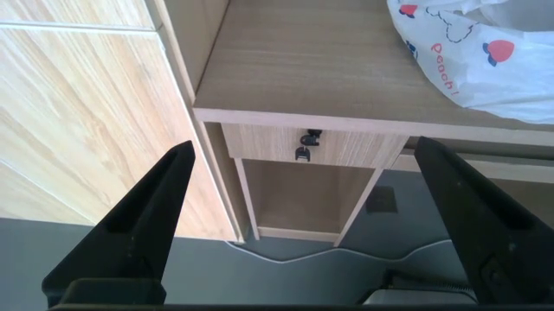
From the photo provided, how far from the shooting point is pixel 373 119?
39.0 cm

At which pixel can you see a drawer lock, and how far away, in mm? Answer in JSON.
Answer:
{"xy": [304, 148], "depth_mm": 453}

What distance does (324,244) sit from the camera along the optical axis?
1006 millimetres

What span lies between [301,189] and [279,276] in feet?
0.983

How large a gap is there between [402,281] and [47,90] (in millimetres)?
1039

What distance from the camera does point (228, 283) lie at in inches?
36.87

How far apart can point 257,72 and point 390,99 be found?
0.203m

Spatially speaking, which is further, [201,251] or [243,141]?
[201,251]

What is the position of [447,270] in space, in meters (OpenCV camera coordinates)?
(0.574, 0.364, 0.954)

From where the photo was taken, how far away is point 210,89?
1.389 ft

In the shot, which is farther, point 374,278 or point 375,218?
point 375,218

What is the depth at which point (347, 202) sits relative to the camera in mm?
816

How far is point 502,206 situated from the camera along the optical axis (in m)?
0.088

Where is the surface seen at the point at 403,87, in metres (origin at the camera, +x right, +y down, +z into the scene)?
(0.190, -0.111, 0.425)

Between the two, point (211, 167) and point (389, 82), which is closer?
point (389, 82)

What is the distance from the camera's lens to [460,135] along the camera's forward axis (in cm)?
39.6

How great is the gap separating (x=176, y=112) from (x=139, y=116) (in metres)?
0.064

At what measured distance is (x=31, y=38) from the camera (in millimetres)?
335
